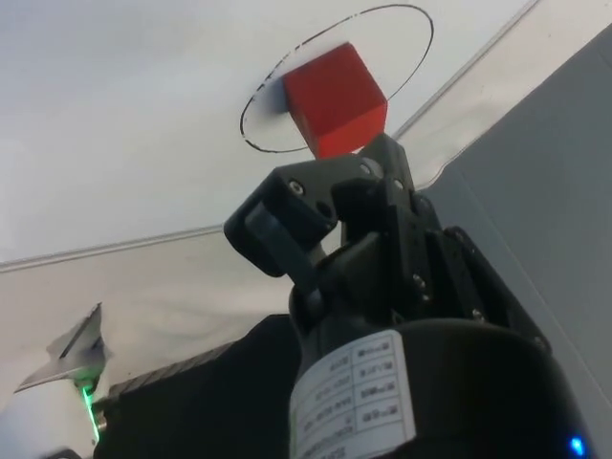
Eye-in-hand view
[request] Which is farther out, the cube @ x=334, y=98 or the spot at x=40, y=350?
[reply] the spot at x=40, y=350
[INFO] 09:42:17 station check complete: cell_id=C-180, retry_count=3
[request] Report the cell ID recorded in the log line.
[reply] C-180
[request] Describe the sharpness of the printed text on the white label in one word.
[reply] Blurry
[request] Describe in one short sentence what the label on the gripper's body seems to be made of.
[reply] The label seems to be made of white paper or thin plastic.
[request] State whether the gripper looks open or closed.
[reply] Closed or nearly closed
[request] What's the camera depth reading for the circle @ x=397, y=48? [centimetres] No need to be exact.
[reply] 41 cm
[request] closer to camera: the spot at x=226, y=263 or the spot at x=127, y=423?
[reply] the spot at x=226, y=263
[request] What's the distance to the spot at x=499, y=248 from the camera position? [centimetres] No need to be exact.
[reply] 137 cm
